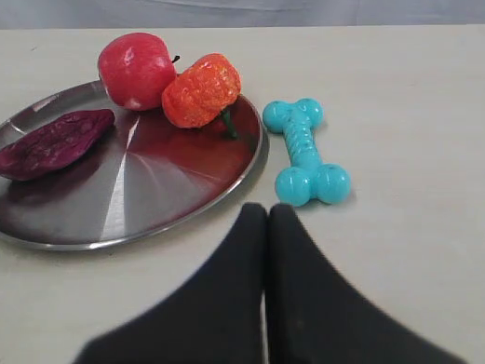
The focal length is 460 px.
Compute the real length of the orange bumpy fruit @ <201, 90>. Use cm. Approximately 8.3 centimeters.
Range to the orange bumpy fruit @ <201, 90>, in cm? The depth is 43.7 centimeters.
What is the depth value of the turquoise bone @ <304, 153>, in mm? 388 millimeters.
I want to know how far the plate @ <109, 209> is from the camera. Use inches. It's about 14.9 inches away.
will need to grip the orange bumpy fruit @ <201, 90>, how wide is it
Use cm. I'd estimate 5.4 centimeters.
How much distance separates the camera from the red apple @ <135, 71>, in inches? 18.1 inches, roughly.
